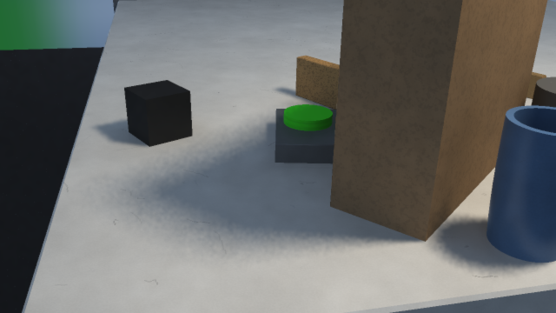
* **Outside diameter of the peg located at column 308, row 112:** 1.5 in
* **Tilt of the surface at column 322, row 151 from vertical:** 0 degrees
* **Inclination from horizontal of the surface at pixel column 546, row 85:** 2 degrees
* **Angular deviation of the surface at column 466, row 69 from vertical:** 0 degrees
